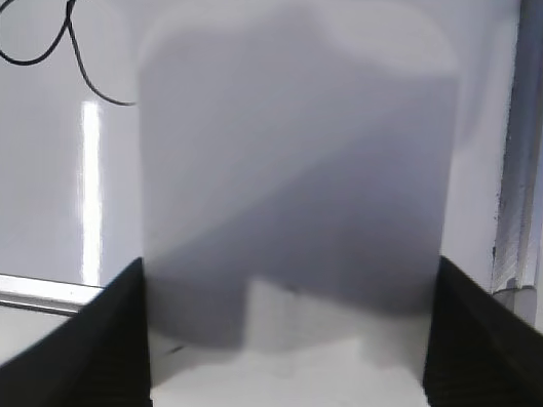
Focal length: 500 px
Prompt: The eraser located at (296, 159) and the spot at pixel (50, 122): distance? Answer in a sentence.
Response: Between the eraser located at (296, 159) and the spot at pixel (50, 122), the distance is 21.8 cm.

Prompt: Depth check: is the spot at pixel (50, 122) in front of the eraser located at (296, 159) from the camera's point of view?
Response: No.

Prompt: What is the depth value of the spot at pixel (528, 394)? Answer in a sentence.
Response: The depth of the spot at pixel (528, 394) is 6.7 cm.

